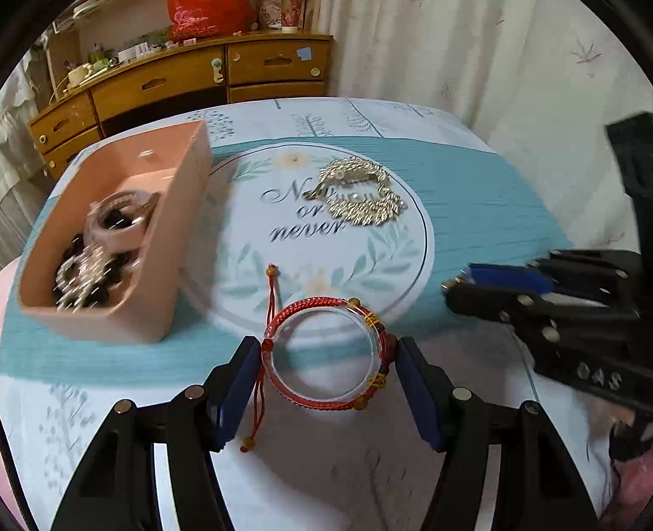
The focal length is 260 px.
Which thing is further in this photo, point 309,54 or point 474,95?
point 309,54

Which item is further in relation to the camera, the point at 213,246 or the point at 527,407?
the point at 213,246

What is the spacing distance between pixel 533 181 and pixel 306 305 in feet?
1.226

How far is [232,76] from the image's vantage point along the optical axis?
641 mm

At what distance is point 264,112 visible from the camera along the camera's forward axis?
11.54 inches

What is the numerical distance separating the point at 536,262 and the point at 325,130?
0.251 meters

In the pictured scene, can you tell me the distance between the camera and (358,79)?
0.594 metres

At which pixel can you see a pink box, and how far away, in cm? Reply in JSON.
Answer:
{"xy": [174, 260], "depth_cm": 14.2}

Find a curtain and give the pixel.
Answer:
(474, 52)

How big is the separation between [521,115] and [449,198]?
0.765 feet

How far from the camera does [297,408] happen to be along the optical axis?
114 millimetres

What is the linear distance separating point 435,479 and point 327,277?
5.40 inches

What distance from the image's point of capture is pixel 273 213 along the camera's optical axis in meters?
0.187

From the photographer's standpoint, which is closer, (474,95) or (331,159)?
(331,159)

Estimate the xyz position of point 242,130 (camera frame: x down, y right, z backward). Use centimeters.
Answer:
(-15.6, -9.6, -26.0)

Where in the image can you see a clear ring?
(314,398)

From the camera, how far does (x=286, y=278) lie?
0.156 m

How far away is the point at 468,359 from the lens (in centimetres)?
13.6

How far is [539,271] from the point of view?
113mm

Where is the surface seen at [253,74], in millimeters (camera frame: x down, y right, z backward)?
(-625, -235, -661)

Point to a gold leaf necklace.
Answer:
(360, 196)

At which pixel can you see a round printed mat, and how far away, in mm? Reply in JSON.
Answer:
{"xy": [250, 226], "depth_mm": 177}

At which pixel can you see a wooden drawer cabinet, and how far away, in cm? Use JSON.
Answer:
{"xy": [191, 78], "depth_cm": 59.0}
